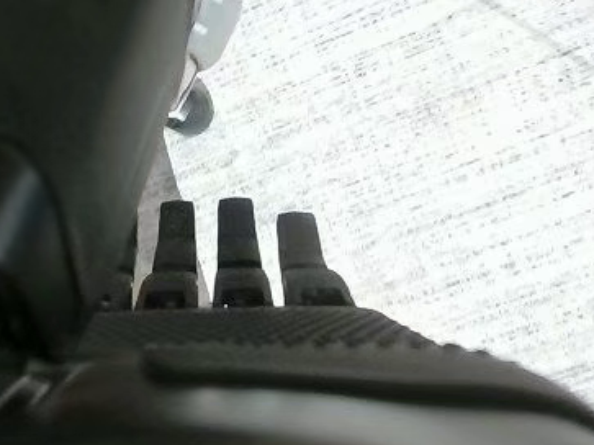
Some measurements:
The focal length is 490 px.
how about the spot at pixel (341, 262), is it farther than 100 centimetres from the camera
no
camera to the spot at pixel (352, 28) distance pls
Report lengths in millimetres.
approx. 542 millimetres
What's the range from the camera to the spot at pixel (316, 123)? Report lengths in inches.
approx. 22 inches
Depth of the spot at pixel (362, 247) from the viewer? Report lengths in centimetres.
approx. 58 centimetres
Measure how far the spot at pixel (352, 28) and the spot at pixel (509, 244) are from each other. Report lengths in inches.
approx. 11 inches
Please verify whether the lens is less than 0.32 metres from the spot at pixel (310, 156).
no
